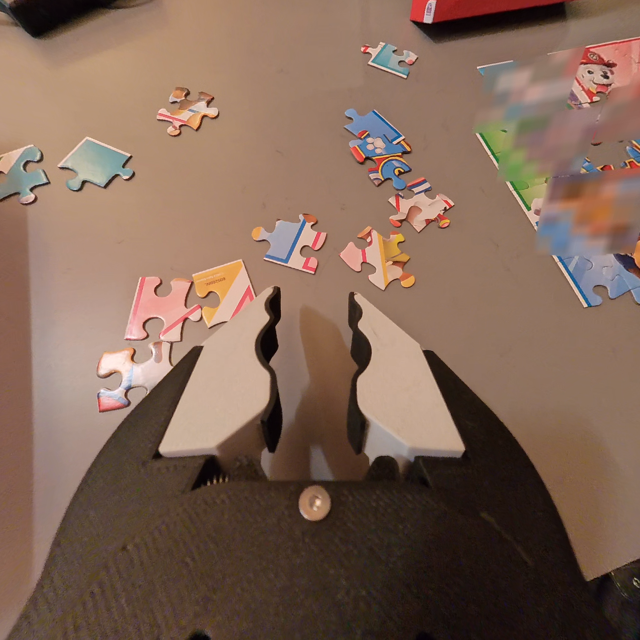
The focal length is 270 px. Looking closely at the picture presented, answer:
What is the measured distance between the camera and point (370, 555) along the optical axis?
0.044m

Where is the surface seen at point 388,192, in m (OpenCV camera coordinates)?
(0.052, -0.096, 0.202)

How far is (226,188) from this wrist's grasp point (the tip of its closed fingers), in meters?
0.116

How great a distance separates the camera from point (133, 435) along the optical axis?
65 millimetres

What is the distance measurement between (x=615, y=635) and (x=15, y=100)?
1.298 feet

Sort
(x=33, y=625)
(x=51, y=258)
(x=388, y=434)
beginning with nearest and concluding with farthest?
(x=33, y=625) < (x=388, y=434) < (x=51, y=258)

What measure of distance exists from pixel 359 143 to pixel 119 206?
0.603ft

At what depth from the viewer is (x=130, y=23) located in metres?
0.243

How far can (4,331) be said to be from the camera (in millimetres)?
159

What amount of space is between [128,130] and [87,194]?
6.3 centimetres

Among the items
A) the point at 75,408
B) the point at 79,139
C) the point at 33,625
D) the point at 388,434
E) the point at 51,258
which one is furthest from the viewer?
the point at 79,139

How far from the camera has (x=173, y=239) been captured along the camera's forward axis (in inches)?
7.18

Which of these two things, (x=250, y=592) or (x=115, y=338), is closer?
(x=250, y=592)

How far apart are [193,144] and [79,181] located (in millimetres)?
84

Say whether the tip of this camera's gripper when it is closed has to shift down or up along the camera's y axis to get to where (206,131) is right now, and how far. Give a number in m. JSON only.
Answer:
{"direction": "up", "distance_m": 0.134}

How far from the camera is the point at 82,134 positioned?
20.4 cm

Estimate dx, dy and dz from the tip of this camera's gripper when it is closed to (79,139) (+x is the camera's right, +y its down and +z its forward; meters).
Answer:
(-0.181, -0.122, 0.050)

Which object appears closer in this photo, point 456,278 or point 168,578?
point 168,578

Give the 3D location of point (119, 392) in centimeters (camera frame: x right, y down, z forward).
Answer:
(-11.4, 4.1, 15.2)

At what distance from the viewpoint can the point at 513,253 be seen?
0.191 meters

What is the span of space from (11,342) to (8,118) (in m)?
0.183

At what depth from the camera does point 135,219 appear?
185mm

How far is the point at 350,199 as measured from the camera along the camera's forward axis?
19.9 centimetres

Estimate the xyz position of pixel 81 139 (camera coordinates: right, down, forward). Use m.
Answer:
(-0.179, -0.136, 0.202)

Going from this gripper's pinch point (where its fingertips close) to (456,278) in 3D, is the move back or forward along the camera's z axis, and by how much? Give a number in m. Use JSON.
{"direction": "forward", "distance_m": 0.031}

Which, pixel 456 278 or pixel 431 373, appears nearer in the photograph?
pixel 431 373
